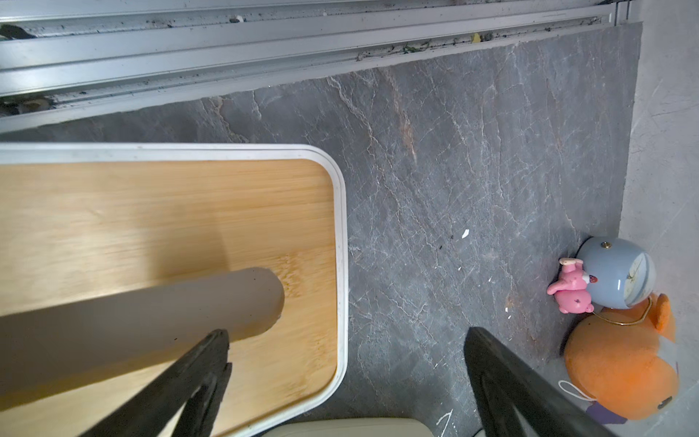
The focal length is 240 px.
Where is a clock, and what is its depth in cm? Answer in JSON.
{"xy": [615, 260], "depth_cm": 30.8}
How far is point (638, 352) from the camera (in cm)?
30.0
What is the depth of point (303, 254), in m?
0.114
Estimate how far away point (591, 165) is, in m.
0.317
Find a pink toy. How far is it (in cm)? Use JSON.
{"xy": [569, 288], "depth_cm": 31.3}
